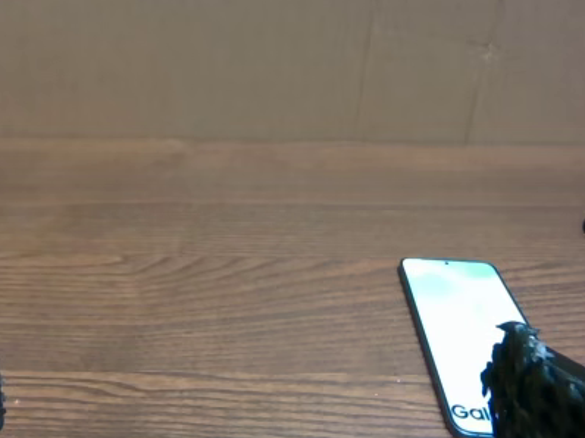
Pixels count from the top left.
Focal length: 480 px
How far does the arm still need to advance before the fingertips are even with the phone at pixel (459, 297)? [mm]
Around 207 mm to go.
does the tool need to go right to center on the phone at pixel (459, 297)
Yes
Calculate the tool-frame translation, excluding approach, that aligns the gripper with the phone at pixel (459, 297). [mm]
Move 167 mm right and 148 mm down.
